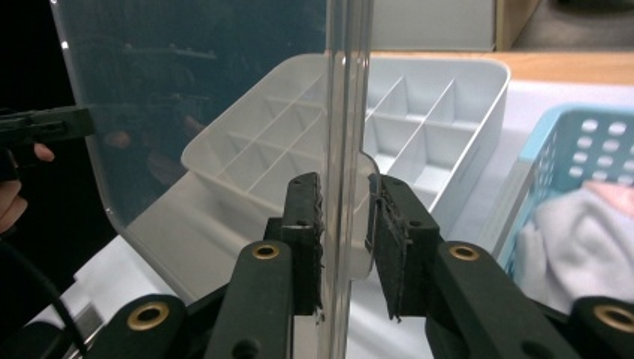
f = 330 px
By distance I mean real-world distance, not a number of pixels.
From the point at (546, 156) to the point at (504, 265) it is 9.1cm.
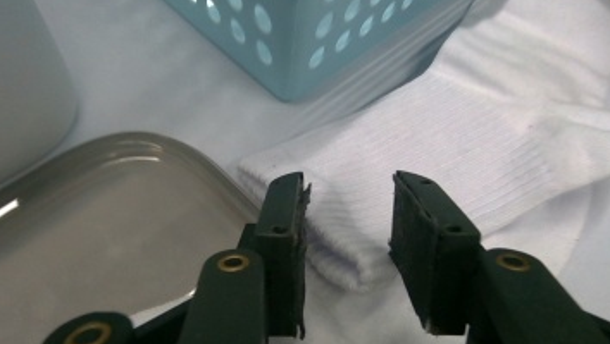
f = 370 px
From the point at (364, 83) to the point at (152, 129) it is 9.3cm.
